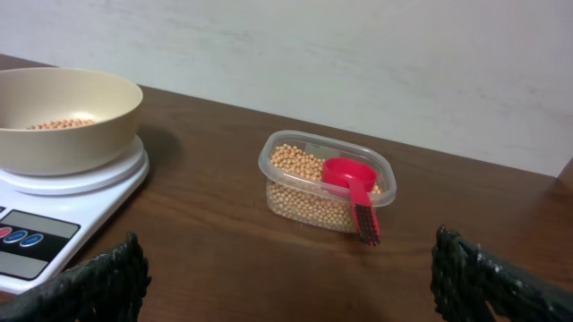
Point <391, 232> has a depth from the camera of 36 cm.
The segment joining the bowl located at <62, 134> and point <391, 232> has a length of 36 cm.
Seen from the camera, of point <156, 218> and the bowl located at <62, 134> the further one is point <156, 218>.
